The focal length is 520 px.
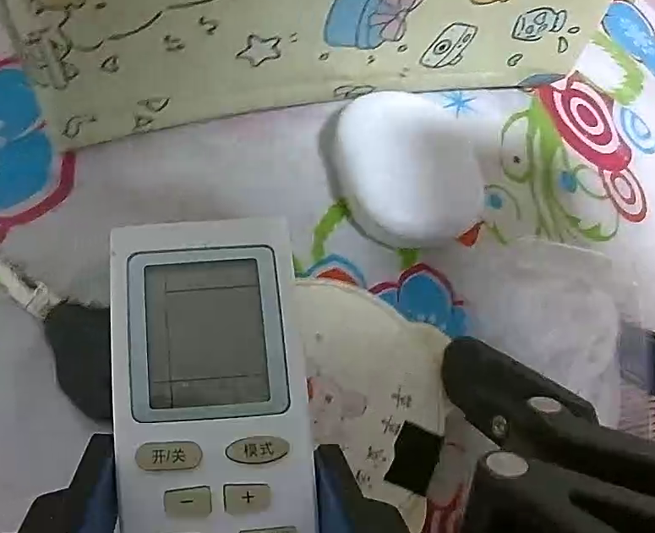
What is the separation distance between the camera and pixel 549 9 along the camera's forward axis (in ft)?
0.514

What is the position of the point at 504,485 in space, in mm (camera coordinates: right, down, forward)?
(28, 32, 71)

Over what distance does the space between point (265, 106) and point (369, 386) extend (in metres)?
0.096

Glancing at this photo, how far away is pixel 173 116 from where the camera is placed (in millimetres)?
154

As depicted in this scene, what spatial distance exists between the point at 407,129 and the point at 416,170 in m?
0.016

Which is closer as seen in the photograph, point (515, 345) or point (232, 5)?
point (232, 5)

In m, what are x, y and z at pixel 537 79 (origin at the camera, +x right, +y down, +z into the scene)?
(0.093, -0.080, 0.202)

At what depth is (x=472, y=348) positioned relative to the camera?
0.133 meters

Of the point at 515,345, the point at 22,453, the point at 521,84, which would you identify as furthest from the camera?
the point at 521,84

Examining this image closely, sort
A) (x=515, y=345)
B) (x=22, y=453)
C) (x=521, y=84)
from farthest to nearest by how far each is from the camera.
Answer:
(x=521, y=84), (x=515, y=345), (x=22, y=453)

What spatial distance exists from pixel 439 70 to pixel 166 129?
3.90 inches

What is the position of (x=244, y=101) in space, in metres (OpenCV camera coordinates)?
(-0.025, -0.053, 0.161)

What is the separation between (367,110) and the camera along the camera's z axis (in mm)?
167

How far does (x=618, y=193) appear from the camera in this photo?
20.5 cm

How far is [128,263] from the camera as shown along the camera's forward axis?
116mm

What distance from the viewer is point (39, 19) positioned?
3.91 inches

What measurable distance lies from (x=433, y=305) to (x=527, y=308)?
0.102 feet

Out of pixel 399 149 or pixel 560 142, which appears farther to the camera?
pixel 560 142

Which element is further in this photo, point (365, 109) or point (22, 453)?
point (365, 109)

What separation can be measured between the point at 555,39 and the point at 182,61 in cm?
13.9

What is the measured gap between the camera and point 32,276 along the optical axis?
0.136 meters

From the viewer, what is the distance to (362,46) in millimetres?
152

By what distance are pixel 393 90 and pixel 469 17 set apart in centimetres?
4.2
